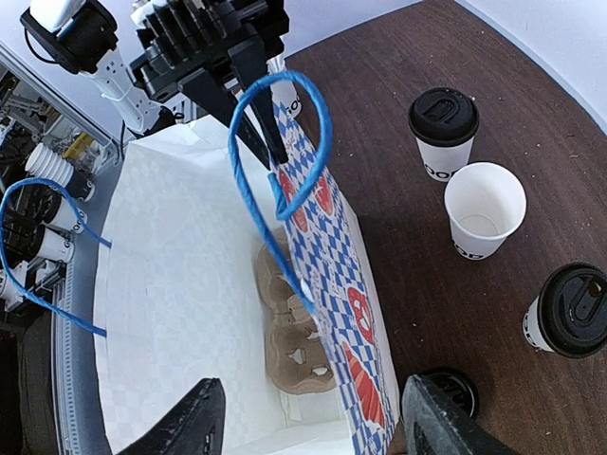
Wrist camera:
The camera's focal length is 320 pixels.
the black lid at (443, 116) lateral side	right
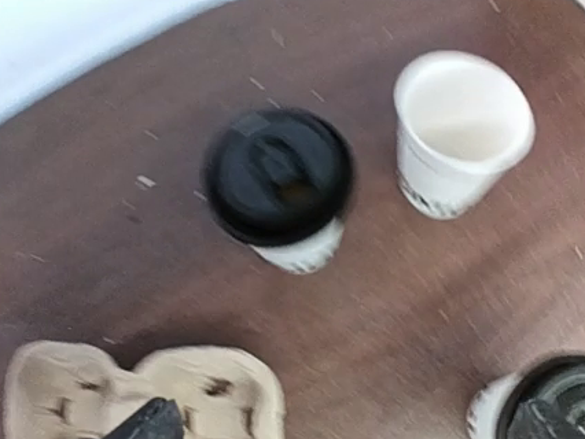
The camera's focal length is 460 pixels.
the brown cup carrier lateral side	left
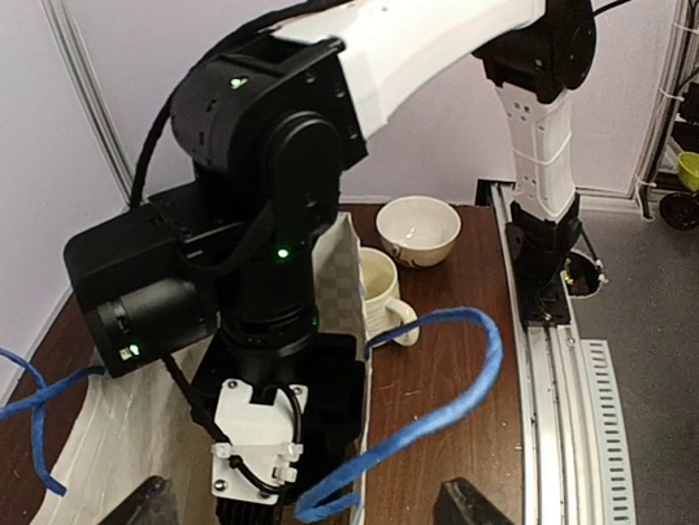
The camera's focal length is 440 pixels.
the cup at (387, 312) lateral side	right
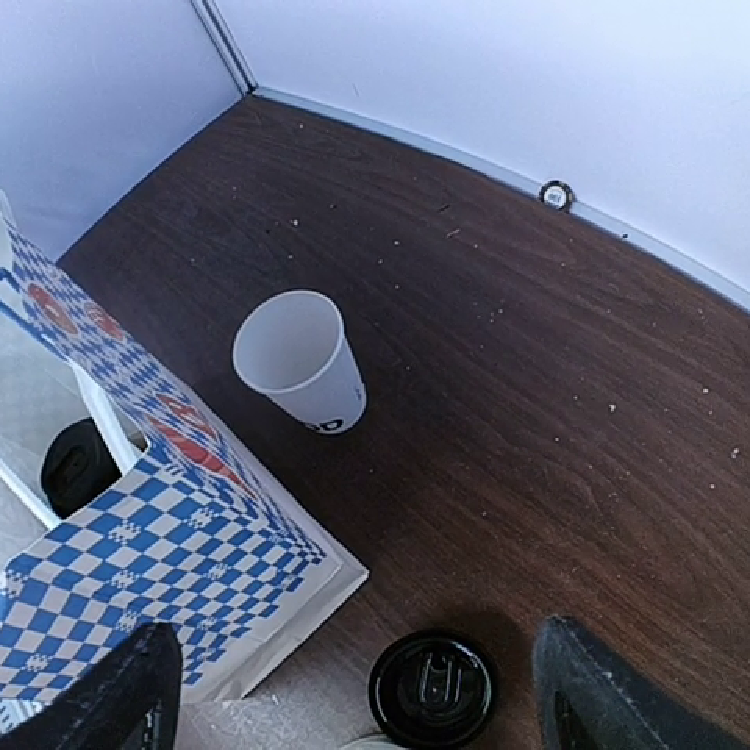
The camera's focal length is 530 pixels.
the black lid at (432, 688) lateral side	right
